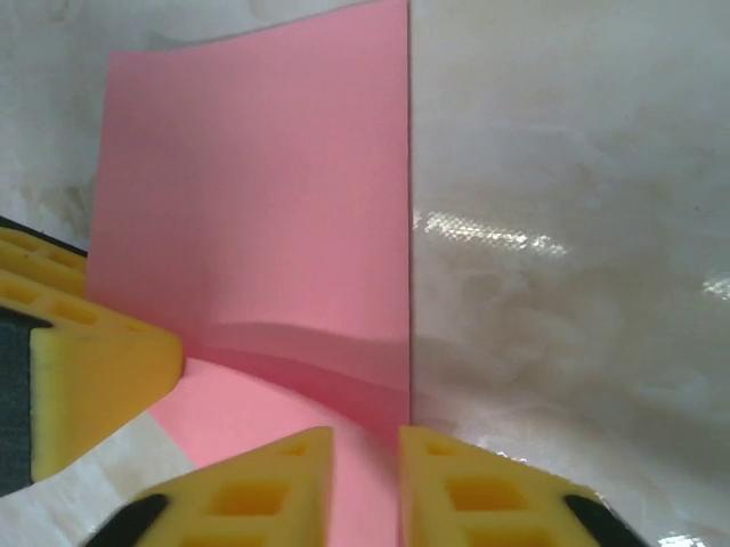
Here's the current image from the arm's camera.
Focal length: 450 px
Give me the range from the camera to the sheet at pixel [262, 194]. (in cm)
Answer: 13
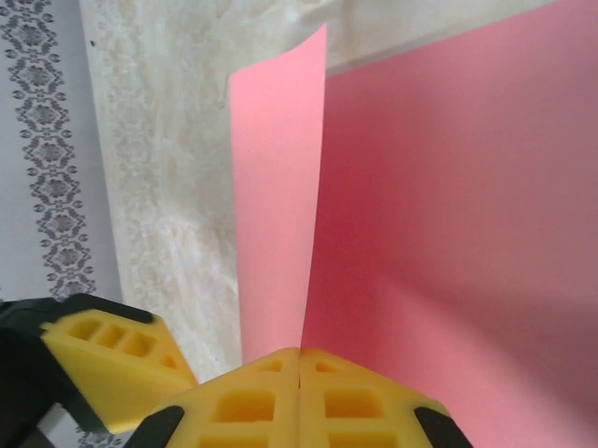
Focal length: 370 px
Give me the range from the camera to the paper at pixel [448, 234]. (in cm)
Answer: 10
